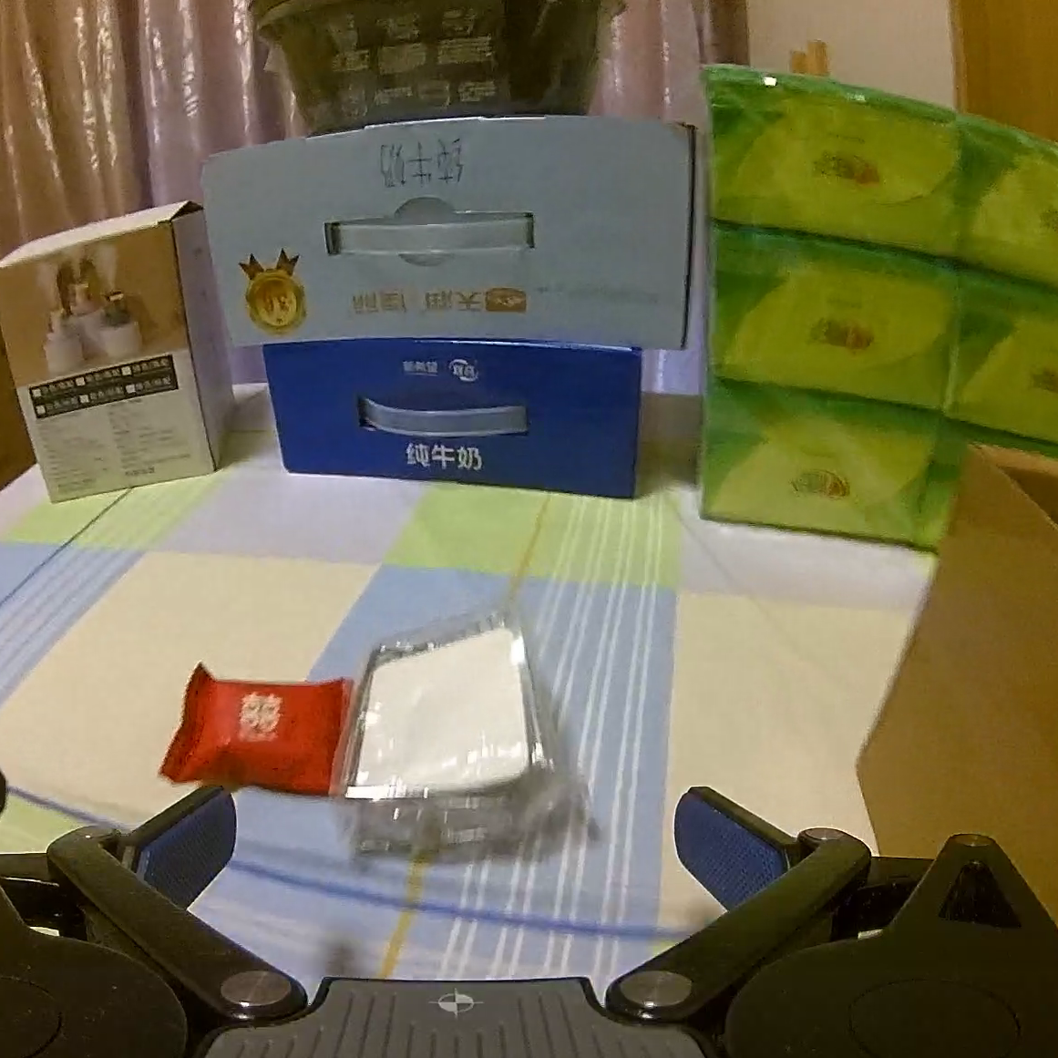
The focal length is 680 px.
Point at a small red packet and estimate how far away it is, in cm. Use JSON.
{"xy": [259, 735], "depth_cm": 22.5}
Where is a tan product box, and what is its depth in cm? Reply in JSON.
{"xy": [116, 357], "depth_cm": 37.5}
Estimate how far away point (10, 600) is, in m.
0.338
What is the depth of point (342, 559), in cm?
34.5
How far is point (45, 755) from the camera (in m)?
0.245
